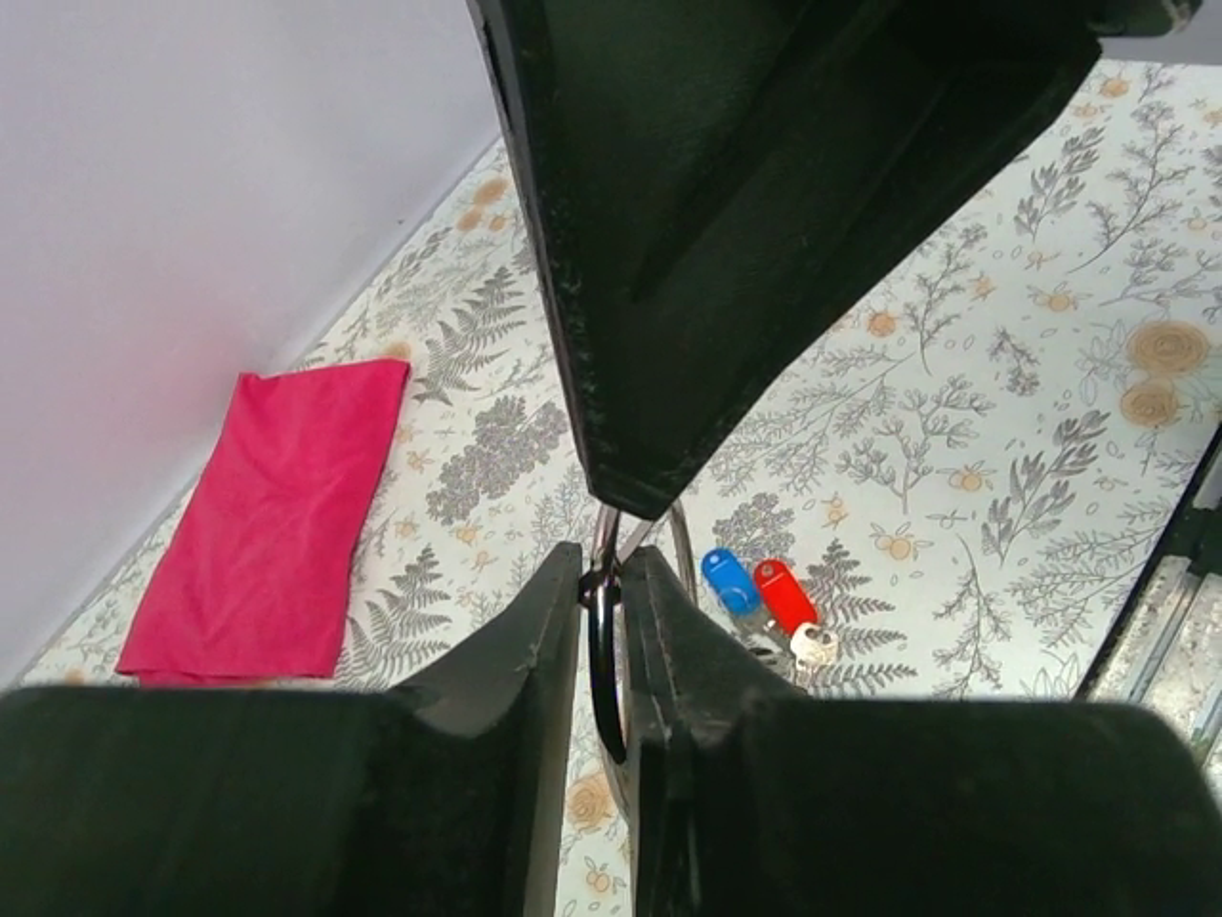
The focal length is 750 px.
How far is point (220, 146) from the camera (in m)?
0.650
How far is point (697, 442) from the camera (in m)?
0.110
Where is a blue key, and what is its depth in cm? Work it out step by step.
Position in the image: (722, 572)
Edges: (711, 550), (749, 612)
Span in pixels = √((749 - 711)² + (612 - 550)²) = 73 px
Actual span ≈ 4.7 cm
Depth = focal length · actual span / span in pixels = 750 · 4.7 / 73 = 48.3 cm
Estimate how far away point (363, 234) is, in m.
0.780
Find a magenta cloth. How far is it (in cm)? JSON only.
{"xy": [243, 602], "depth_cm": 57.7}
